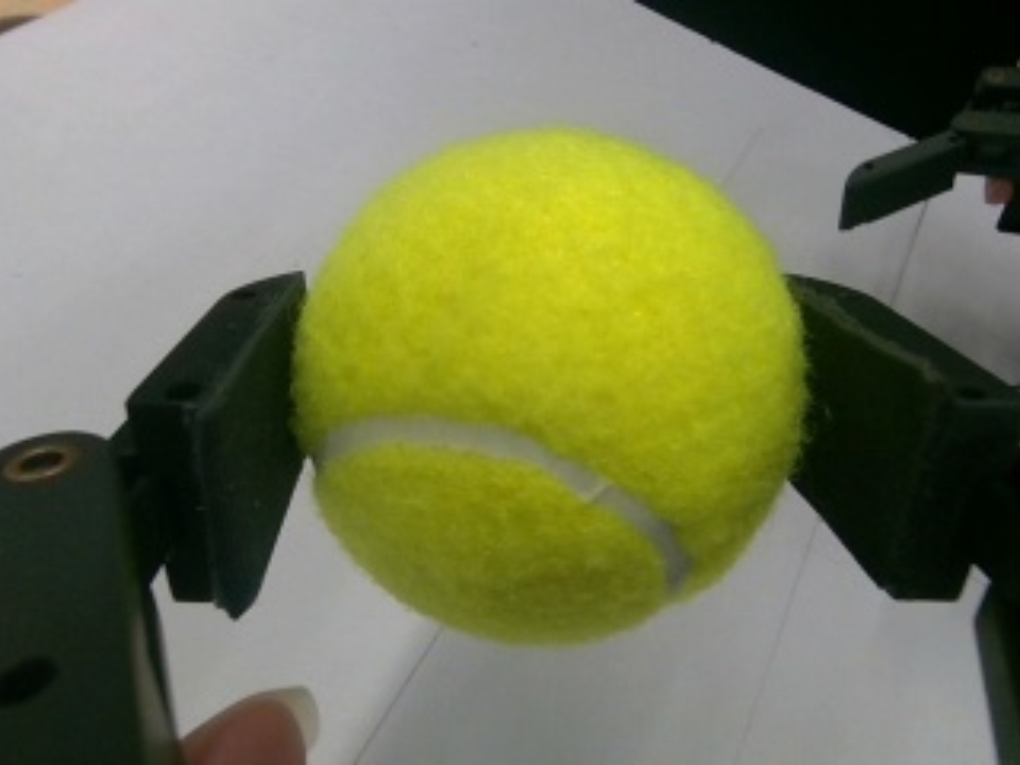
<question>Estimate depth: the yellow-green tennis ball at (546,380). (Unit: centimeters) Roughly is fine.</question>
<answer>6cm</answer>
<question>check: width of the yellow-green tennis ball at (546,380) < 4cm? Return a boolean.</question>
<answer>false</answer>
